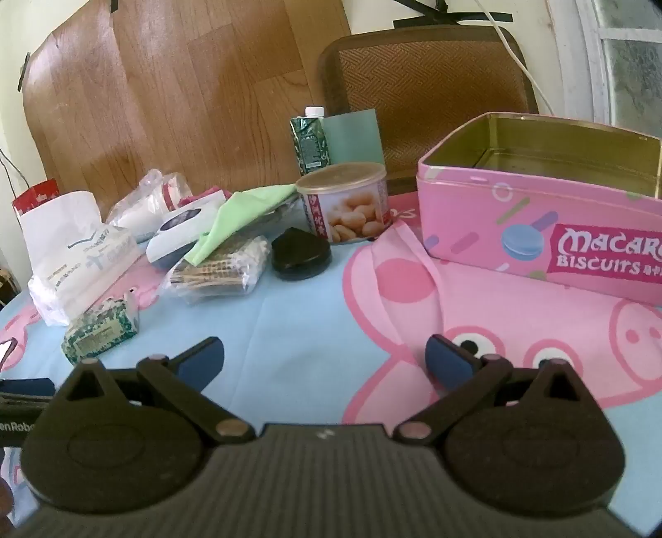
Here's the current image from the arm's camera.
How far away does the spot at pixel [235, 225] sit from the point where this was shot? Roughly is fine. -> Roughly 22 cm.
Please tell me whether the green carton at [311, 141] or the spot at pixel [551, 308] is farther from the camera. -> The green carton at [311, 141].
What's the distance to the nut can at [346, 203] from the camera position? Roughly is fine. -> Roughly 24 cm.
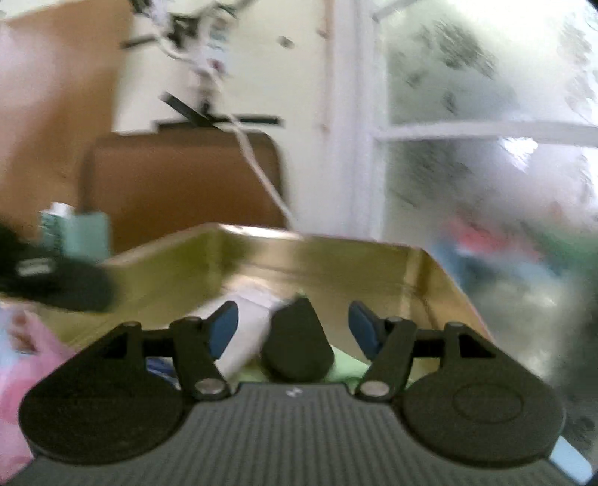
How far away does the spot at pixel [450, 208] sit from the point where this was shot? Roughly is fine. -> Roughly 32 cm.
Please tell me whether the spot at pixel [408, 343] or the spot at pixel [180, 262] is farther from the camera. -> The spot at pixel [180, 262].
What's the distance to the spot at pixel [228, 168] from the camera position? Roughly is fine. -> Roughly 43 cm.
